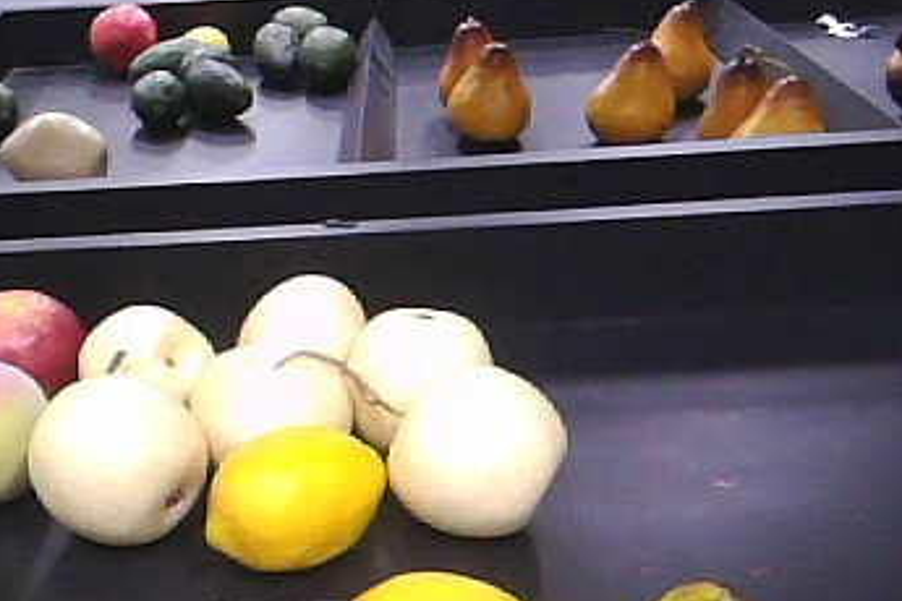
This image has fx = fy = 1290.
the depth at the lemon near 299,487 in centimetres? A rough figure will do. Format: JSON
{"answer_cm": 58}
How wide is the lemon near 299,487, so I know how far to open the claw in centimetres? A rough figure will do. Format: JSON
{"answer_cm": 8}
